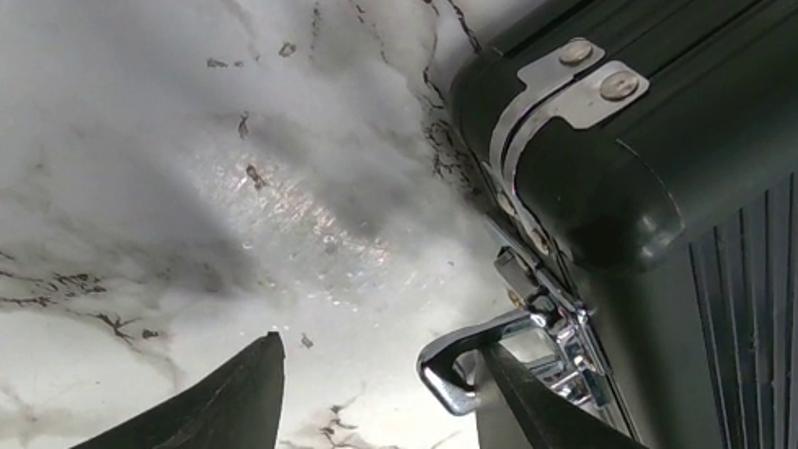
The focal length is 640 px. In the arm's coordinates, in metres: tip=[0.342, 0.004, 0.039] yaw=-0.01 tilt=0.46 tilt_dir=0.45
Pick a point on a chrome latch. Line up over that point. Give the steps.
Chrome latch: at (573, 364)
Where the gripper would land: (342, 290)
Error right in the image ≈ 0.044 m
Error up in the image ≈ -0.007 m
Image right, in the arm's axes = (cos(yaw), sin(yaw)) = (cos(-0.01), sin(-0.01)) = (1.000, -0.010)
Image up, in the arm's axes = (-sin(yaw), cos(yaw)) = (0.010, 1.000)
Move = error right · image right + error up · image up = 0.044 · (1.000, -0.010) + (-0.007) · (0.010, 1.000) = (0.044, -0.007) m
Target = tip + move = (0.342, 0.004) + (0.044, -0.007) = (0.386, -0.003) m
Distance to move = √(0.044² + (-0.007)²) = 0.045 m
Lined up before the move (within 0.02 m)? 0.045 ≥ 0.02, so no
